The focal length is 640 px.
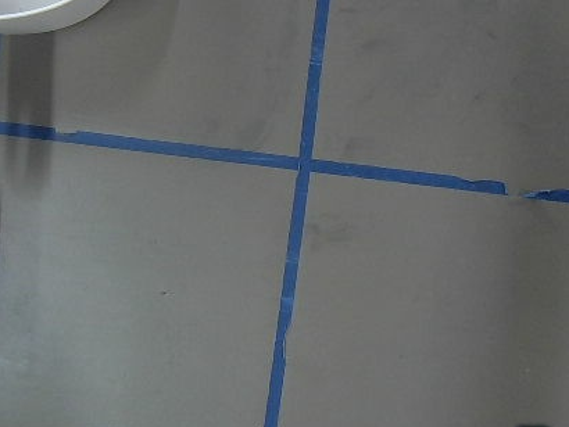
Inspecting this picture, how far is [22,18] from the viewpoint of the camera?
0.446m

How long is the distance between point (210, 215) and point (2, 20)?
0.659 feet

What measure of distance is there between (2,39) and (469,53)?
1.170ft

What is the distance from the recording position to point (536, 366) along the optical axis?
490 mm

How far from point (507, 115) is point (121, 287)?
1.051ft

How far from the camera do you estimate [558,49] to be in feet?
1.609

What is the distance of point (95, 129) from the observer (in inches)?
19.05

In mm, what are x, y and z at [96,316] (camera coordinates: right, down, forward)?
(-142, 78, 483)

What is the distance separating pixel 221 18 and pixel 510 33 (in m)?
0.220

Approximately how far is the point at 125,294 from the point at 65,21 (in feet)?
0.686

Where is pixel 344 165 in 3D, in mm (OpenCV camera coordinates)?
(46, -36, 487)

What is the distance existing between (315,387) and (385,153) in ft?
0.607

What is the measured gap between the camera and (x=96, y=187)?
0.483 meters

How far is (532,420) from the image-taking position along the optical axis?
49.0 centimetres

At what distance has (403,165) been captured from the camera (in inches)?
19.22

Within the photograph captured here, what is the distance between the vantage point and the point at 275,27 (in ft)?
1.595

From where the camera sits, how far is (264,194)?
48.6 cm

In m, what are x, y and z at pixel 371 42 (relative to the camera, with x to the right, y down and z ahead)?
(0.066, -0.130, 0.488)
